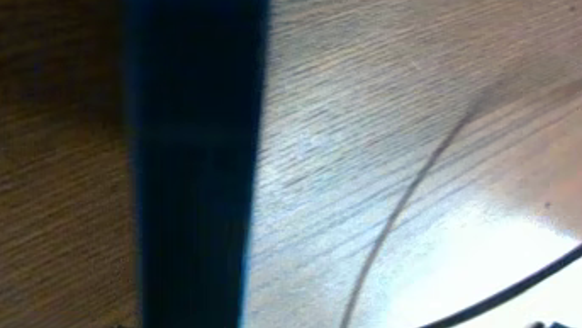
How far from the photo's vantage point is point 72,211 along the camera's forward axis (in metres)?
0.103

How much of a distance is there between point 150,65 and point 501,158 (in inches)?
10.17

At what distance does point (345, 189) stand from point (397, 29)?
5.1cm

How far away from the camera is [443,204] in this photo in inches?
9.88

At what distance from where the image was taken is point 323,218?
179mm

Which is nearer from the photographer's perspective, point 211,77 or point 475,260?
point 211,77

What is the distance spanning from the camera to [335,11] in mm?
139

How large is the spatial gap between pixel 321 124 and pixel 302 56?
0.95 inches

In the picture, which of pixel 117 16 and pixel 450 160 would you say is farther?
pixel 450 160

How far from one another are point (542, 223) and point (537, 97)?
0.510ft

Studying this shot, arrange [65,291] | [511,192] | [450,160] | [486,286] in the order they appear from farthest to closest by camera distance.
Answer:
[486,286], [511,192], [450,160], [65,291]

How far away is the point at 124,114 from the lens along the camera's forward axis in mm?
103

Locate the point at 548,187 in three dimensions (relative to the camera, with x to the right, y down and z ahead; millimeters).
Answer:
(155, 15, 368)

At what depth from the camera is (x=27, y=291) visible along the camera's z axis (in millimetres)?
103

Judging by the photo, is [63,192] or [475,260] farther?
[475,260]

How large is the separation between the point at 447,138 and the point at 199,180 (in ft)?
0.608

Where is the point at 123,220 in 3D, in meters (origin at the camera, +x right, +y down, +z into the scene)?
(-0.036, 0.012, 0.114)

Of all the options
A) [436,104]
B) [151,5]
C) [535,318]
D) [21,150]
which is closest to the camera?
[151,5]

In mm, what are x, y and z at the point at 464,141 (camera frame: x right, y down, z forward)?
(67, -9, 235)

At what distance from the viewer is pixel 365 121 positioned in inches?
6.77

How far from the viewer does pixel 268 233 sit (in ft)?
0.524

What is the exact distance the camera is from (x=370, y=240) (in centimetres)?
21.2
